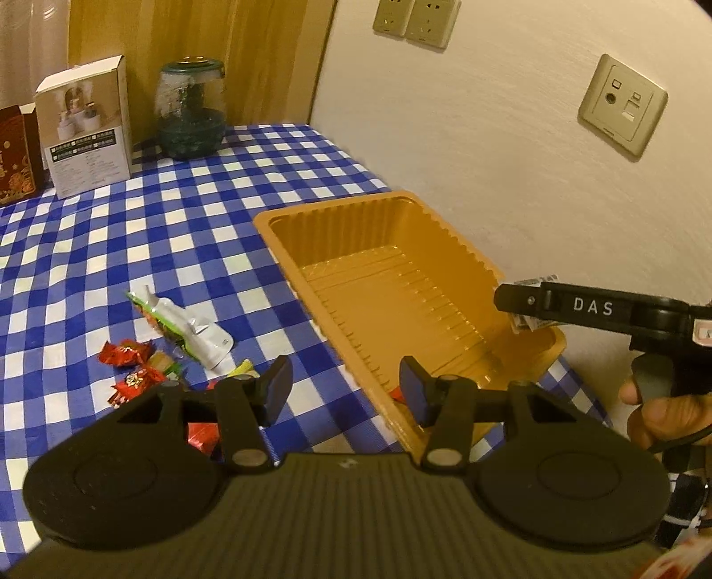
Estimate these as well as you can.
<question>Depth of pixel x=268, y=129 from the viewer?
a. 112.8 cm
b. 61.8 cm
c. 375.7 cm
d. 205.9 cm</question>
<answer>b</answer>
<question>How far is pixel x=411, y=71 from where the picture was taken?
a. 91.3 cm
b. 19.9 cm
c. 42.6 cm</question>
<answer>c</answer>
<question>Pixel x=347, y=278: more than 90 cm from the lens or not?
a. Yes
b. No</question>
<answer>b</answer>
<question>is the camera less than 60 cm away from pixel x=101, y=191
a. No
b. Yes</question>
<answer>b</answer>
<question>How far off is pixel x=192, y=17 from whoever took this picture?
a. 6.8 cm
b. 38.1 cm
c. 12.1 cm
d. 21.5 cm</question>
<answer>b</answer>
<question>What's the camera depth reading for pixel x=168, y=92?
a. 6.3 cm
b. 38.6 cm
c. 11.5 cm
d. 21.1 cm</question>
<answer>b</answer>
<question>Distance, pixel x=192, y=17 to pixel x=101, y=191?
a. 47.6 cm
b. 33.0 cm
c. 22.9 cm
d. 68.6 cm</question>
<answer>b</answer>
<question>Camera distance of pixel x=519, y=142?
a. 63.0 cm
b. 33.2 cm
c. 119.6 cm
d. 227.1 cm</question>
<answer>b</answer>
